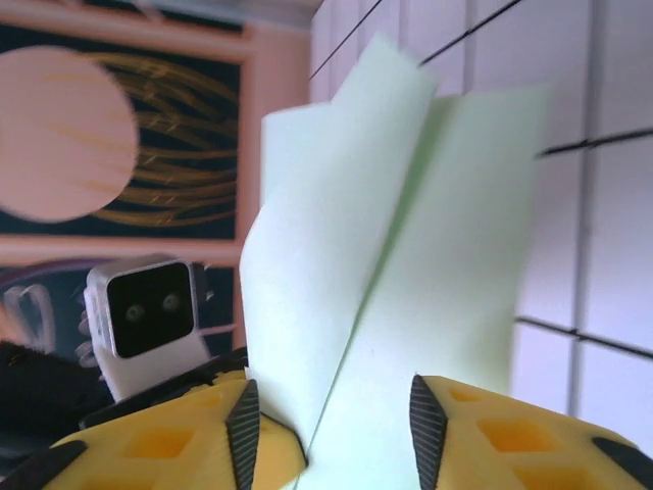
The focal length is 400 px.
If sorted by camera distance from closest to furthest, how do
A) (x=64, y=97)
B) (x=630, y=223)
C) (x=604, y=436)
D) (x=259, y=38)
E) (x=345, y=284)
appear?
(x=604, y=436) < (x=345, y=284) < (x=630, y=223) < (x=64, y=97) < (x=259, y=38)

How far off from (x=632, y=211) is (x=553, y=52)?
0.339 feet

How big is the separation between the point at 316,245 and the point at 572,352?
0.17m

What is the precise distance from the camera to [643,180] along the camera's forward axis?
0.18 meters

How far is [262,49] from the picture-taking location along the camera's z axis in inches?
27.09

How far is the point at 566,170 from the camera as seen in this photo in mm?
218

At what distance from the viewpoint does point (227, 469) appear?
7.9 cm

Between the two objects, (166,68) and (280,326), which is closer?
(280,326)

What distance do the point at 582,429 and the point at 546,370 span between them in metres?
0.19

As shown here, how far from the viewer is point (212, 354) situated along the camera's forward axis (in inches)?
27.23

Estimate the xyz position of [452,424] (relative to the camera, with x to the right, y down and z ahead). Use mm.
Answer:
(23, 31, 72)

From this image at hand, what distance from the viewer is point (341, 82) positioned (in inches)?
21.29

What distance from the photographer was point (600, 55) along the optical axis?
0.20 meters

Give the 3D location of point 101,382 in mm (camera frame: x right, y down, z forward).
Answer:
(-139, 82, 247)

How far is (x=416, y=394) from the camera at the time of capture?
3.69 inches

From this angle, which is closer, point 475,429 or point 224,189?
point 475,429

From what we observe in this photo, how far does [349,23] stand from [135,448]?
0.55 meters
